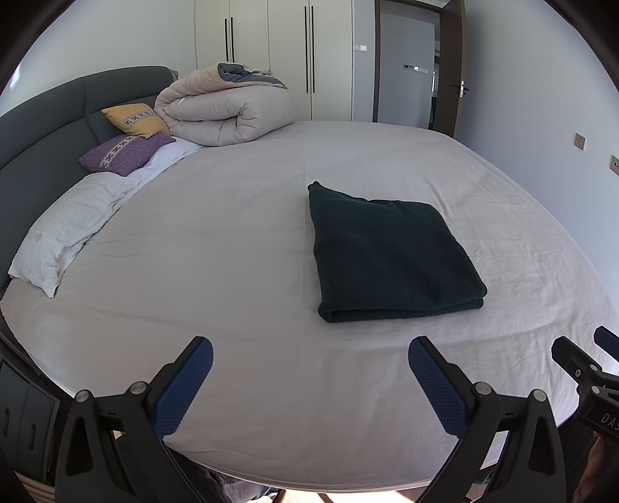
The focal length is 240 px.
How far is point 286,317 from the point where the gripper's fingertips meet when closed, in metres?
0.156

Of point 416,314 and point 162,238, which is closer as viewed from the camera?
point 416,314

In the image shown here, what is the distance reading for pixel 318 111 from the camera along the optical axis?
6.433 feet

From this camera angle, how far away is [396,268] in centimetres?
28.3

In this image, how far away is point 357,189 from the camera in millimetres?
531

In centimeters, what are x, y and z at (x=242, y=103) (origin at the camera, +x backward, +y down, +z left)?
(-82.6, -72.0, 29.0)

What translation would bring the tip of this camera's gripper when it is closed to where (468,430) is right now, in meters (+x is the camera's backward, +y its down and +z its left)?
(0.086, 0.012, -0.046)

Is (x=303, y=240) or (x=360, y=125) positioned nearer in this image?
(x=303, y=240)

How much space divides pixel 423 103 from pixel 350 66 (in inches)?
77.68

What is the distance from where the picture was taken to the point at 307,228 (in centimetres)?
41.6

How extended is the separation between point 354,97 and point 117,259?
2546 millimetres

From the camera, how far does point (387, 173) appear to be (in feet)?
1.997

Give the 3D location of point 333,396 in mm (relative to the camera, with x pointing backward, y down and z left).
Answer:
(-208, 127, -24)

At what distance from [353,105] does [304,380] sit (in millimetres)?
2387

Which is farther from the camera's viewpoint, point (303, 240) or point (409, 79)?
point (409, 79)

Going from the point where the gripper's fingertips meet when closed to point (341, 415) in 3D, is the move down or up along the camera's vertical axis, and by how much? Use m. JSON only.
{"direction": "down", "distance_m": 0.106}

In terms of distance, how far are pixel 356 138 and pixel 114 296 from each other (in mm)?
1036

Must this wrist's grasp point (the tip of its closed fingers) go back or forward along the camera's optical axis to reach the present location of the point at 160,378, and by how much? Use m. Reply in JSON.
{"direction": "back", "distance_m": 0.063}

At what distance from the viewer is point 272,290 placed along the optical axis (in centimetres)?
31.4

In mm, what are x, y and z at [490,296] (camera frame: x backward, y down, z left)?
(-282, 44, -277)

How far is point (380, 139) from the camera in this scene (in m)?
0.921

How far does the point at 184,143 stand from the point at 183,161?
205 millimetres

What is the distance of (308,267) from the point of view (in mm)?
344

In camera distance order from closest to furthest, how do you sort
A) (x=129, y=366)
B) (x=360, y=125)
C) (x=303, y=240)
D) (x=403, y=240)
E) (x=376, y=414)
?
(x=376, y=414)
(x=129, y=366)
(x=403, y=240)
(x=303, y=240)
(x=360, y=125)

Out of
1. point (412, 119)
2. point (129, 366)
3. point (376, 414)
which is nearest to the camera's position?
point (376, 414)

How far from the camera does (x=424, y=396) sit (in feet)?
0.645

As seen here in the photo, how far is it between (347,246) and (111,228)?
2.103 ft
